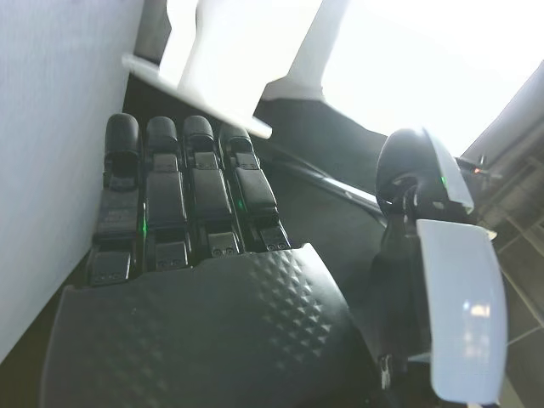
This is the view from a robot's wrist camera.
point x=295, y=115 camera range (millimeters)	646
